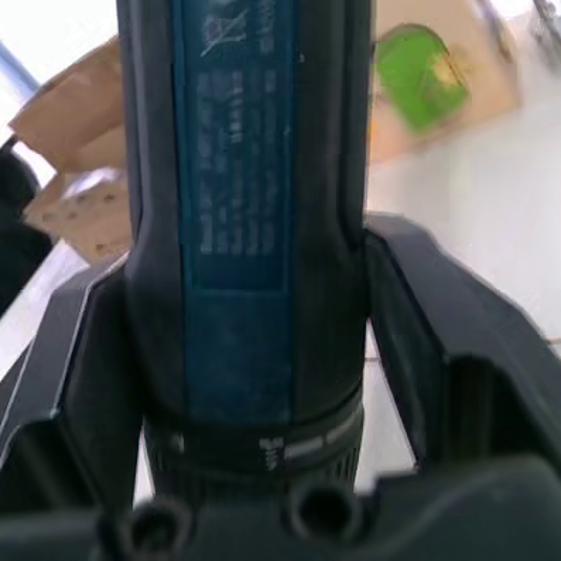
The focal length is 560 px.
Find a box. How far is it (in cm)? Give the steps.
Pixel: (74, 119)
Edges: (64, 71), (75, 249)
Size in the image = sqrt((75 - 64)^2 + (249 - 71)^2) = 178 px
Physical size: about 19.5 cm
Depth = focal length * physical size / size in the image = 560 * 19.5 / 178 = 61.3 cm
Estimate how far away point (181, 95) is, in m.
0.066
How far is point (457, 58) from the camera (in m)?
0.365
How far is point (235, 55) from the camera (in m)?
0.063
